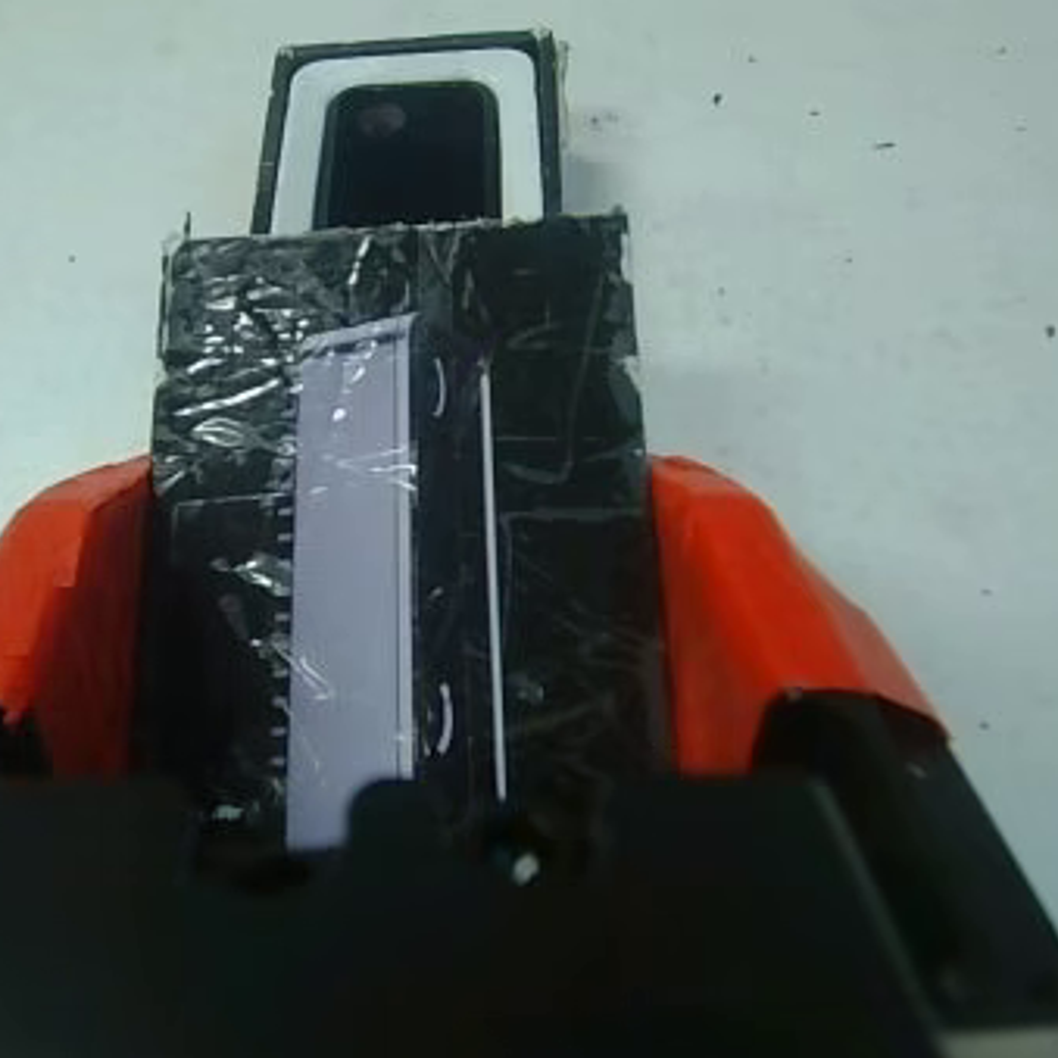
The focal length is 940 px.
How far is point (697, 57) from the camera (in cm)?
19.9
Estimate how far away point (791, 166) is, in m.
0.182
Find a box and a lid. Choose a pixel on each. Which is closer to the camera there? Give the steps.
Box: pixel (291, 104), depth ~ 16.6 cm
Lid: pixel (388, 504), depth ~ 11.0 cm
Depths: 11.0 < 16.6
Closer to the camera: lid
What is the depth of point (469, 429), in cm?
11.3
